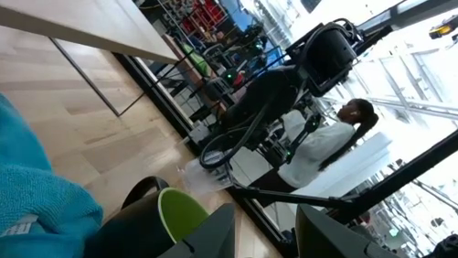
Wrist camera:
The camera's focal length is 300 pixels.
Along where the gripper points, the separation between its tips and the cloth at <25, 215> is 9.1 centimetres.
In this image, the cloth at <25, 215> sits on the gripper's left.
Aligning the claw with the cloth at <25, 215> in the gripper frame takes 16.9 centimetres left and 5.1 centimetres down.
